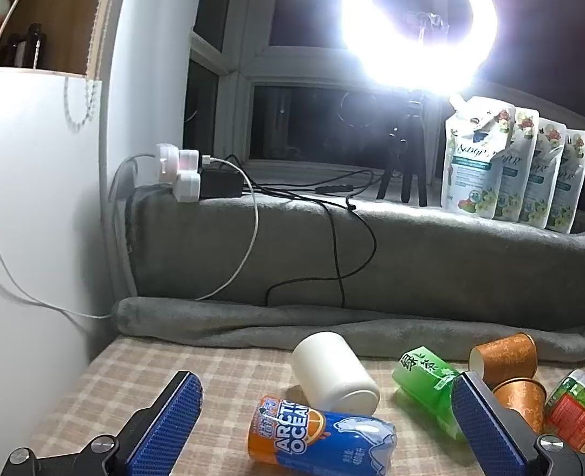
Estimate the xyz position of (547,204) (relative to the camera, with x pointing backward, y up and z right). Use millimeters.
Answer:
(-505, 84, 485)

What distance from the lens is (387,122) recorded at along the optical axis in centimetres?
115.8

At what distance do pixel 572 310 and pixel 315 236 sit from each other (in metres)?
0.482

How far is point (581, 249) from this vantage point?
0.405 meters

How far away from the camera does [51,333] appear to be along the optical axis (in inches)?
14.21

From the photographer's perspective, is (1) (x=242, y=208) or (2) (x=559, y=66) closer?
(1) (x=242, y=208)

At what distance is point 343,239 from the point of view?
0.448 metres

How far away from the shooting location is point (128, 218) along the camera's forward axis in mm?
470

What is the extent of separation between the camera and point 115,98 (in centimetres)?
46.4

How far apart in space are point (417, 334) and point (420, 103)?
0.374 metres

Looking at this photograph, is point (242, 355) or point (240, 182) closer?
point (242, 355)

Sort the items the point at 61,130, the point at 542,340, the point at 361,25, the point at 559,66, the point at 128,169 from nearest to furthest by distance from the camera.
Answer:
the point at 61,130 → the point at 542,340 → the point at 361,25 → the point at 128,169 → the point at 559,66

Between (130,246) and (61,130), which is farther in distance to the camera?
(130,246)

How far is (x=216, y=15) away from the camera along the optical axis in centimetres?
93.7

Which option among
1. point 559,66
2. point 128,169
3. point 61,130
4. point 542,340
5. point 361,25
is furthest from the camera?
point 559,66

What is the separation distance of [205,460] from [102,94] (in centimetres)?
52.7

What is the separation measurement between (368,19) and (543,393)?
0.576 meters

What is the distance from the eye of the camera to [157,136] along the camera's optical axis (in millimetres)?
629

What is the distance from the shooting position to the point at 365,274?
457 millimetres

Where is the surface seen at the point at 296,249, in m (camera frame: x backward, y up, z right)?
(-0.460, -0.015, 0.006)

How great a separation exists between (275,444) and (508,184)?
1.868 ft

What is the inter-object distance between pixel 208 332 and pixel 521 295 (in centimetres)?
48.7

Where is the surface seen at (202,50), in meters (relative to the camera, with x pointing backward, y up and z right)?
(-0.791, 0.520, -0.256)
